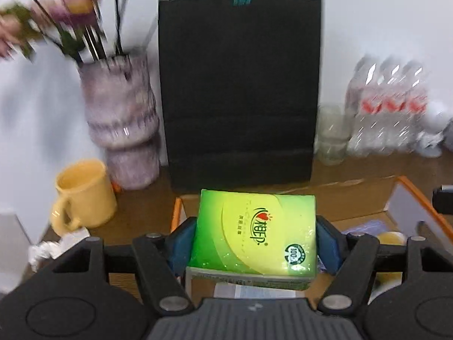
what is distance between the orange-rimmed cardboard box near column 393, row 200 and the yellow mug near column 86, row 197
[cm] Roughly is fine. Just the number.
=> 47
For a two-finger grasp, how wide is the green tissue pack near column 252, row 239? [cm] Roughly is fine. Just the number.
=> 6
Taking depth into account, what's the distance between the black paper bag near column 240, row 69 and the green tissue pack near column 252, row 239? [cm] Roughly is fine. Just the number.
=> 33
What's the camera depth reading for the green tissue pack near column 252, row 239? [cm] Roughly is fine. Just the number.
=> 13
